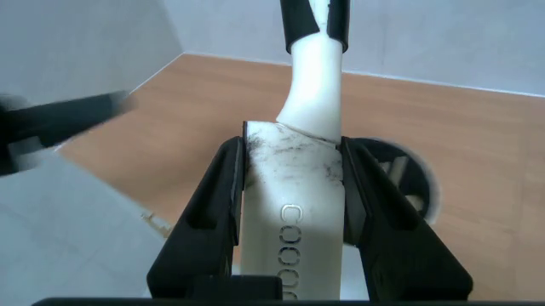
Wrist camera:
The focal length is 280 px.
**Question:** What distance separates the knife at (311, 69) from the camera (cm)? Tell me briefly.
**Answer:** 13.8 centimetres from the camera.

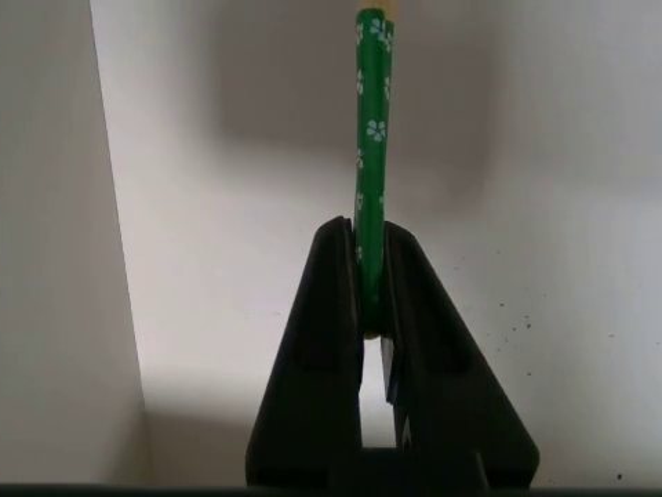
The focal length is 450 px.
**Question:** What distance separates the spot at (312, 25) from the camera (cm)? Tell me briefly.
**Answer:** 14.6 centimetres from the camera.

